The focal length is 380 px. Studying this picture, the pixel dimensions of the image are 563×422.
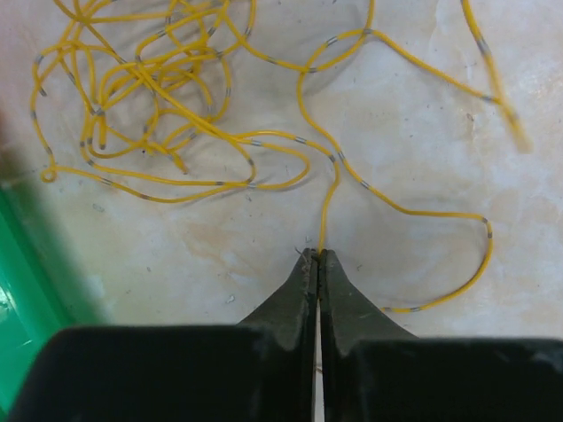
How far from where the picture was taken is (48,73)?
16.8 centimetres

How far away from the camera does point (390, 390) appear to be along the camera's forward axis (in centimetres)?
3.0

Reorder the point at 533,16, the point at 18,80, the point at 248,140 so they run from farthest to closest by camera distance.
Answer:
the point at 18,80 → the point at 248,140 → the point at 533,16

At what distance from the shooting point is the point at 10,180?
0.620 feet

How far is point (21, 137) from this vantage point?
0.181 m

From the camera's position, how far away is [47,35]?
0.163 meters

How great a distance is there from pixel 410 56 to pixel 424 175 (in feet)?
0.134

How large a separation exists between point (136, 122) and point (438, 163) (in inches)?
4.68

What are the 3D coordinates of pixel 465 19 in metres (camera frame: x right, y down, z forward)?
(0.059, -0.061, 0.116)

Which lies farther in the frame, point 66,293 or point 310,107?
point 66,293

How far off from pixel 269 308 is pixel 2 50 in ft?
0.545

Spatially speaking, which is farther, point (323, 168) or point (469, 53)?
point (323, 168)

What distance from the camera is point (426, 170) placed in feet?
0.431

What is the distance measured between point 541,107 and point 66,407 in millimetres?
140

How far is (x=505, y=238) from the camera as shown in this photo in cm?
12.9

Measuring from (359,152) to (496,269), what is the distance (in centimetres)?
6.6

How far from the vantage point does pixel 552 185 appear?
0.120 m

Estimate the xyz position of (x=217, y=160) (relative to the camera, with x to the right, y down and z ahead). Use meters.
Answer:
(-0.025, -0.020, 0.155)

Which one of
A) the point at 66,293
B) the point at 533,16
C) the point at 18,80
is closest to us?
the point at 533,16

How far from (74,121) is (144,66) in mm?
42

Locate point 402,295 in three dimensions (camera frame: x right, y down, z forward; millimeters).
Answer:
(47, 33, 146)

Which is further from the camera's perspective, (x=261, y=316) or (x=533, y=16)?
(x=533, y=16)

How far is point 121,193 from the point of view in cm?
17.3
